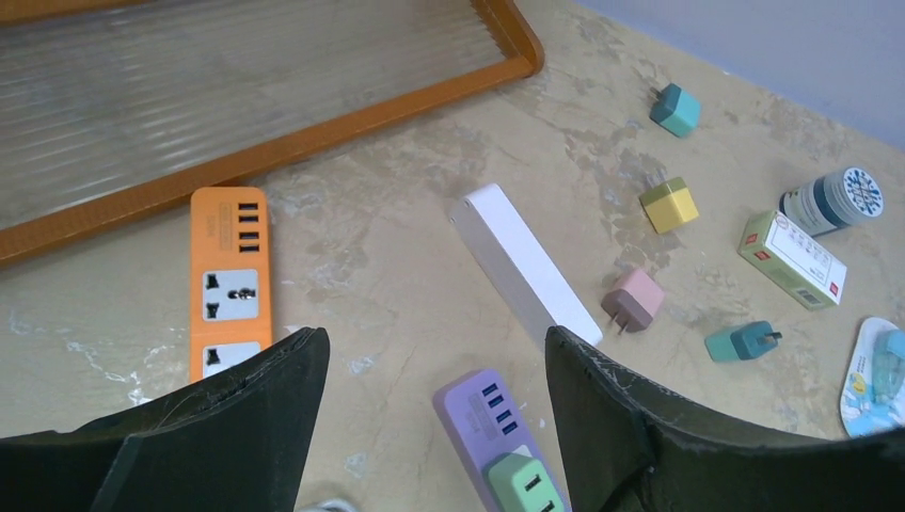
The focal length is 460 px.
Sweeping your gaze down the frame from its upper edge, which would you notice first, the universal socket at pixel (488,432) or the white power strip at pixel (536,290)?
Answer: The white power strip.
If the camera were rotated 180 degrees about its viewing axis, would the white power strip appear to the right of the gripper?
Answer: No.
